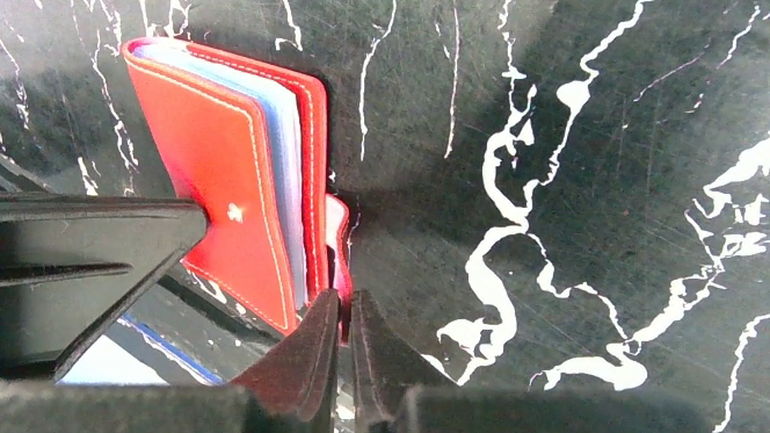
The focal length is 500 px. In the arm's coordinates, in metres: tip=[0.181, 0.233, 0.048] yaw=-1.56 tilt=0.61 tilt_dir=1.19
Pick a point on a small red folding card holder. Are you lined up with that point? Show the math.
Small red folding card holder: pixel (204, 118)
Spot straight below the gripper: (401, 231)
Error right in the picture ≈ -0.062 m
Error up in the picture ≈ 0.037 m
Picture right, in the arm's axes = (cos(yaw), sin(yaw)) = (cos(-1.56), sin(-1.56)) = (0.011, -1.000)
Picture up, in the arm's axes = (-sin(yaw), cos(yaw)) = (1.000, 0.011)
Move = error right × picture right + error up × picture up = -0.062 × (0.011, -1.000) + 0.037 × (1.000, 0.011) = (0.036, 0.062) m
Goal = tip + move = (0.181, 0.233) + (0.036, 0.062) = (0.217, 0.295) m
Length of the move = √(0.036² + 0.062²) = 0.072 m
Lined up (within 0.02 m)? 0.072 ≥ 0.02, so no
